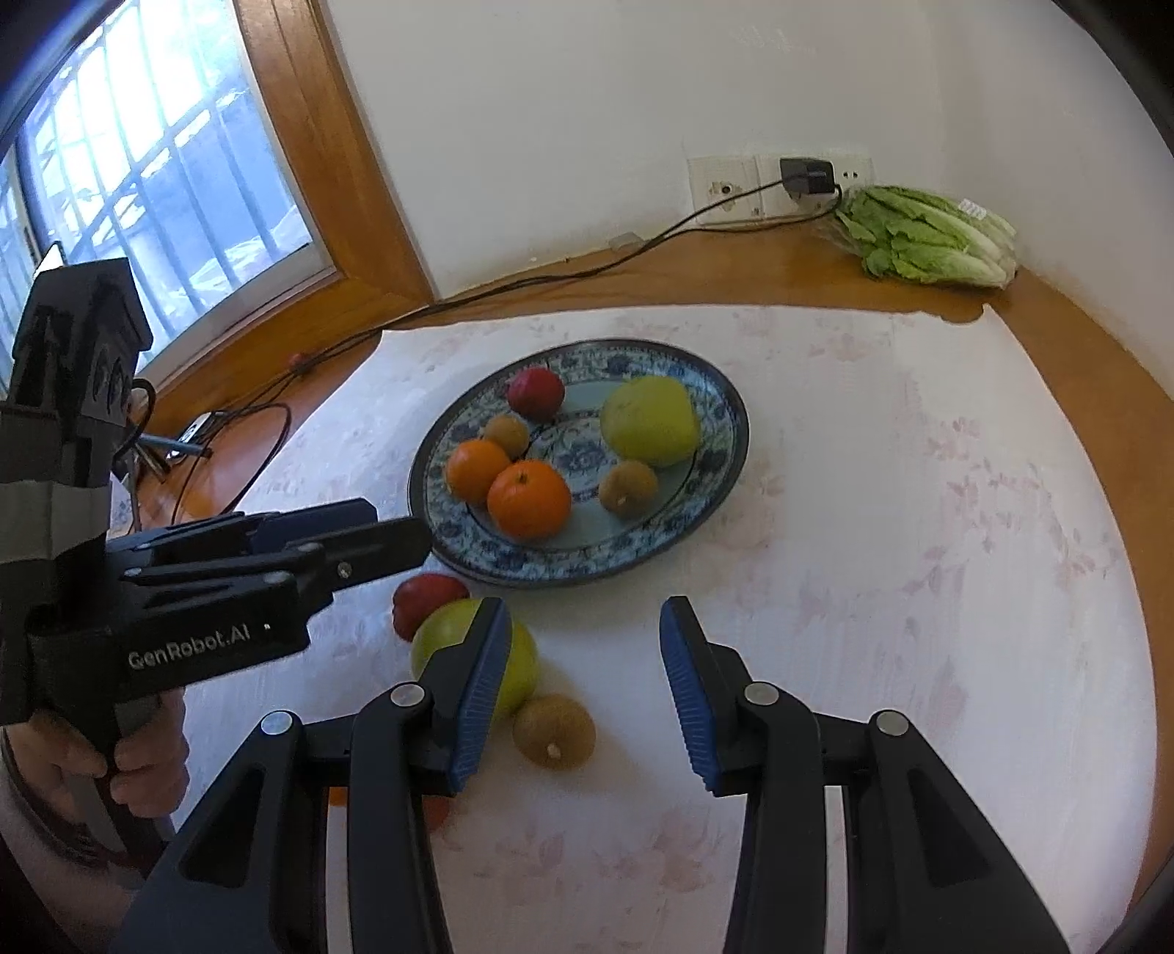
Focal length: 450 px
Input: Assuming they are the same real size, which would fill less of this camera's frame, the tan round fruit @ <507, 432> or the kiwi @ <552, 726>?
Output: the tan round fruit
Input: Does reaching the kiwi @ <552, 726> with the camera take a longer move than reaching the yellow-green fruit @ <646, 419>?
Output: no
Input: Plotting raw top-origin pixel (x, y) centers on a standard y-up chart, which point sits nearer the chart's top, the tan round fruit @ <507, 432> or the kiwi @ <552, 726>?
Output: the kiwi
